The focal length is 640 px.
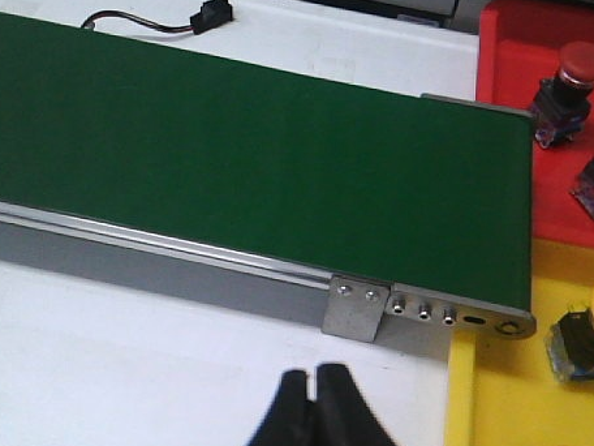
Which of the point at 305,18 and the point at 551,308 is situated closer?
the point at 551,308

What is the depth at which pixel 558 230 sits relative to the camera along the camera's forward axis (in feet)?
1.385

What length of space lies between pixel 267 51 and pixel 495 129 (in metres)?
0.222

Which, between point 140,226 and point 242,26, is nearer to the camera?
point 140,226

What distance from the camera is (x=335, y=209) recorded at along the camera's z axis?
0.376m

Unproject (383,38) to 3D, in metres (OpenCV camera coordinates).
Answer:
(0.077, -0.163, 0.573)

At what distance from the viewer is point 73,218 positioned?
14.28 inches

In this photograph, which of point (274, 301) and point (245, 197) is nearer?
point (245, 197)

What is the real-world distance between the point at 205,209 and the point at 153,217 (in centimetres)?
2.9

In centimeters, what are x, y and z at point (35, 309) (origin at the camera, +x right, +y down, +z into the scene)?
(-16.3, 5.4, 40.4)

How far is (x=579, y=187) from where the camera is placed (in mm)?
468

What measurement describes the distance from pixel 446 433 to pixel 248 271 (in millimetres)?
140

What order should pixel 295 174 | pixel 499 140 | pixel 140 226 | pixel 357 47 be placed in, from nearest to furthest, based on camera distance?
1. pixel 140 226
2. pixel 295 174
3. pixel 499 140
4. pixel 357 47

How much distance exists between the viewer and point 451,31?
58.3cm

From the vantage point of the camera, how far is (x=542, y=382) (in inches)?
15.44

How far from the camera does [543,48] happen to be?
1.883 feet

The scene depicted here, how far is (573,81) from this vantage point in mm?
453

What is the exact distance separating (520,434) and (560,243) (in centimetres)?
12.7

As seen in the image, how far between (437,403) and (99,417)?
197 millimetres

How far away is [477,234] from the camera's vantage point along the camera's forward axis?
0.371 meters

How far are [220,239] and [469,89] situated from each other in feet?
0.947

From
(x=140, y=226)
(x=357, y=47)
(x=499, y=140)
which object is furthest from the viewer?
(x=357, y=47)

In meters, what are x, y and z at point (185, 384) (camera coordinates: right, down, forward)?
(-0.066, 0.096, 0.381)
